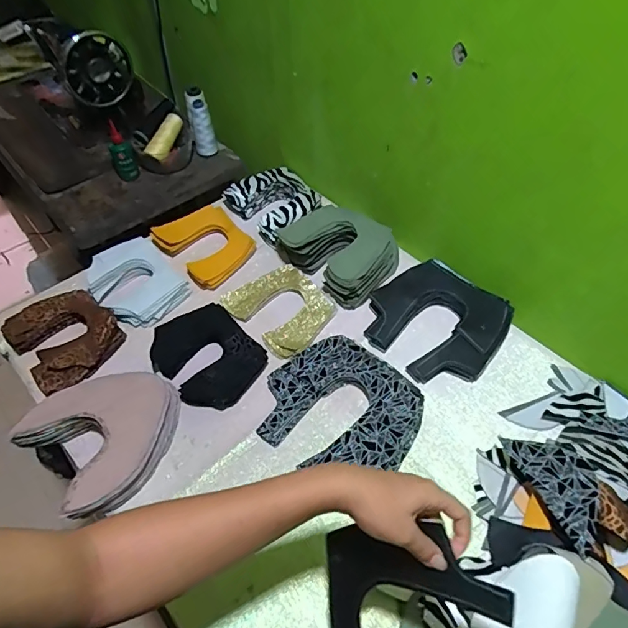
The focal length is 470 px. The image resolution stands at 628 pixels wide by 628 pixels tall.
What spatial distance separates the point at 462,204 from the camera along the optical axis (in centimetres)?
70.9

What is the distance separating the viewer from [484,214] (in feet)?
2.290

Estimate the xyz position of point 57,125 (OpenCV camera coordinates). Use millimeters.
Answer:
(-617, -454, 1125)

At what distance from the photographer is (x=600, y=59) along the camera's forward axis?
20.82 inches

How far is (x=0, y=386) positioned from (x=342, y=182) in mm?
1411

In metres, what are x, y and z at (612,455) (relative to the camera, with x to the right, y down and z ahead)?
(0.364, 0.173, 0.571)

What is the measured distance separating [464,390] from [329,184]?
0.450 m

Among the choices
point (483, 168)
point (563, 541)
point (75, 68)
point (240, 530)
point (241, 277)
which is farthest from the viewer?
point (75, 68)

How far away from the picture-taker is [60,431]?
1.961 ft

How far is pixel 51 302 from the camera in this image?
0.733 meters

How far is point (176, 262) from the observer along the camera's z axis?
820 mm

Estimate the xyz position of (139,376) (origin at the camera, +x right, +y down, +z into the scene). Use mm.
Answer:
(-232, 83, 624)

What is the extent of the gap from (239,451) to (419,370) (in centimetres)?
27.4

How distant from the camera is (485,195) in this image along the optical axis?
0.680 metres

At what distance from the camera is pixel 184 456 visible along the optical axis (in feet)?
2.006

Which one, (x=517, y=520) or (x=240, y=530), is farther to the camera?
(x=517, y=520)

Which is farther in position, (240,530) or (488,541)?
(488,541)

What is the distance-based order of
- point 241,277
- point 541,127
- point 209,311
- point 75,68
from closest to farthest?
1. point 541,127
2. point 209,311
3. point 241,277
4. point 75,68

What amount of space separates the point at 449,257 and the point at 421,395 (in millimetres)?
258

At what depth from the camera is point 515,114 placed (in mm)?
591

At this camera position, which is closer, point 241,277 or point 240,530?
point 240,530

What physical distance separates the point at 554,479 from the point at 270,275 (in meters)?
0.504

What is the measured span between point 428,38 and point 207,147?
59.4 centimetres
